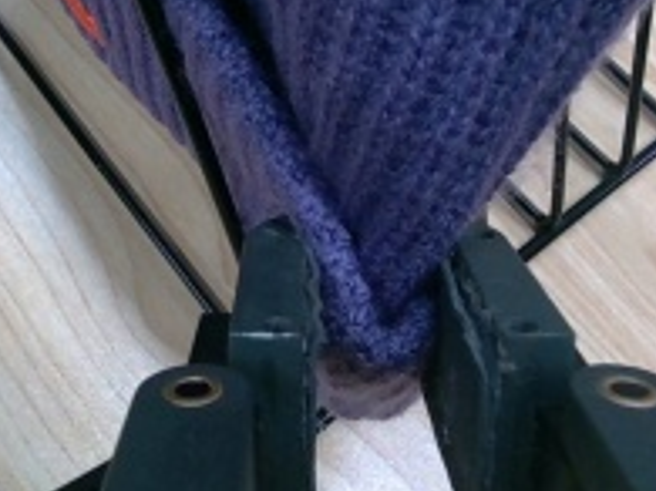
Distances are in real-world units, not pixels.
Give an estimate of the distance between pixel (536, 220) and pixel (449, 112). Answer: Best guess: 16.1 cm.
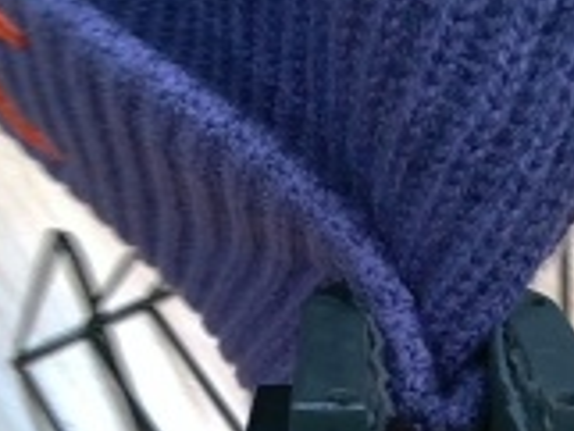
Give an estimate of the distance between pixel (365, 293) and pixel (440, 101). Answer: Best guess: 2.5 cm.
